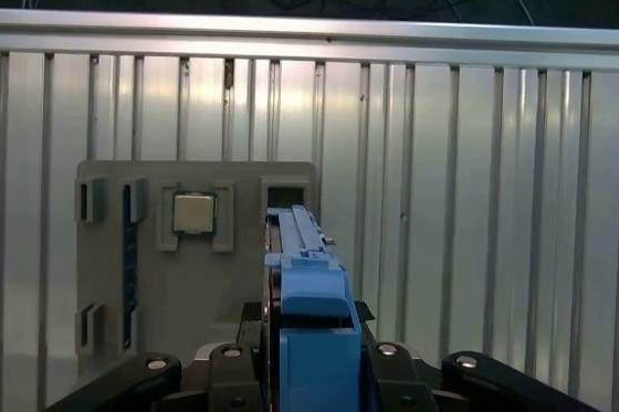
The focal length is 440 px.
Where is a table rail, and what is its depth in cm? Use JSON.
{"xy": [275, 24], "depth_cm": 38.5}
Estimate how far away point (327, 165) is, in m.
0.388
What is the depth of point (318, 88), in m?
0.391
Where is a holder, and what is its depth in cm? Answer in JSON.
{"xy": [198, 325], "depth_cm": 38.0}
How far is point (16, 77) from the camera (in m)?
0.386
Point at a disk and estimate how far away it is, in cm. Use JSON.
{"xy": [303, 262], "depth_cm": 13.5}
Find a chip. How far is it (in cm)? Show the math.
Pixel: (193, 213)
Edge pixels: (173, 212), (215, 214)
Size in the image = sqrt((215 - 173)^2 + (214 - 212)^2) = 42 px
Real size ≈ 3.5 cm
Distance = focal length * real size / size in the image = 440 * 3.5 / 42 = 36.7 cm
